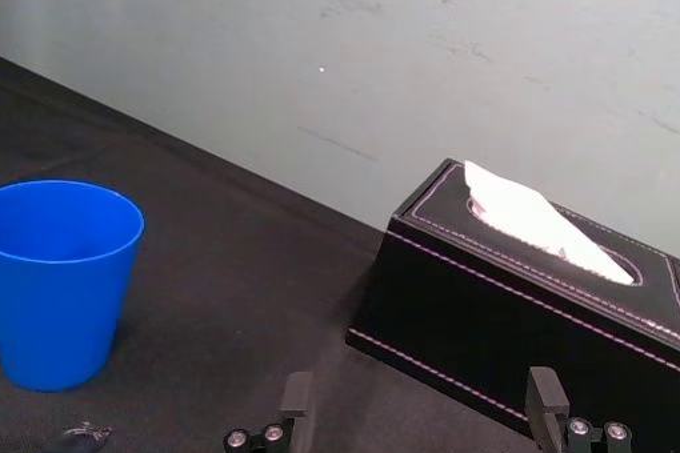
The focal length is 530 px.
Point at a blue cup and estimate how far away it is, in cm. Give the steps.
Pixel: (52, 244)
Opposite edges: (42, 180), (94, 375)
Size in pixels = √((94 - 42)² + (375 - 180)²) = 202 px
Physical size ≈ 9.4 cm
Depth = focal length × physical size / size in pixels = 530 × 9.4 / 202 = 24.7 cm
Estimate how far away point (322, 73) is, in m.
0.695
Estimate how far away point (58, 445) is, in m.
0.218
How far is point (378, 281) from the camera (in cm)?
30.1
